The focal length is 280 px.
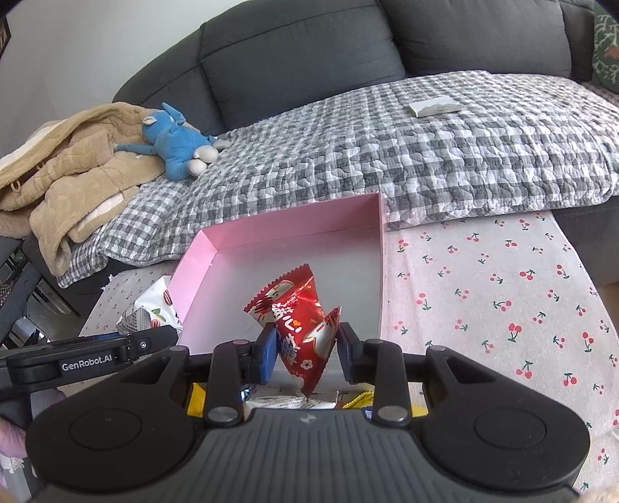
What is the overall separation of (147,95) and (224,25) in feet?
1.283

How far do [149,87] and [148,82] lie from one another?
2.5cm

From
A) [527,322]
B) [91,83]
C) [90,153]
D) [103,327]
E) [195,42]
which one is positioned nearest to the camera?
[527,322]

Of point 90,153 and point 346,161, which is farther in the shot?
point 90,153

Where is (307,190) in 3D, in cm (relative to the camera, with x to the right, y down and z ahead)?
(0.1, -9.3, 36.4)

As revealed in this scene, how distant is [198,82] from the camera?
2.496 feet

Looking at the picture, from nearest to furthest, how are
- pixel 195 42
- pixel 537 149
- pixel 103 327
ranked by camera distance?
pixel 537 149 < pixel 103 327 < pixel 195 42

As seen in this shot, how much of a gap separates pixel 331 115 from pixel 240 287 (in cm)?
42.4

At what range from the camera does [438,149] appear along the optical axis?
300mm

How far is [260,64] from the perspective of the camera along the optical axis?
2.216 ft

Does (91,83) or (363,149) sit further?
(91,83)

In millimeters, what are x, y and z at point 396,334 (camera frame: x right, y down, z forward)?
(77, 61, 235)

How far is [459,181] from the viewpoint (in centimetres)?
28.4

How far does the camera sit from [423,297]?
0.819 feet

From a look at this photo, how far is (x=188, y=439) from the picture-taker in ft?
0.149

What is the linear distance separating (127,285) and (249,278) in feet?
1.008

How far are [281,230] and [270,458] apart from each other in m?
0.330

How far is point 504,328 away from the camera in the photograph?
0.637 ft

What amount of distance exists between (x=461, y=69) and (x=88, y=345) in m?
0.870

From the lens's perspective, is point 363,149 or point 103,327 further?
point 103,327

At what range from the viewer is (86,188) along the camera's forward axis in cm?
61.9

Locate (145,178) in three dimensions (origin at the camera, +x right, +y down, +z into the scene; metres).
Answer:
(-0.472, -0.248, 0.724)

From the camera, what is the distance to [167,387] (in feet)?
0.209
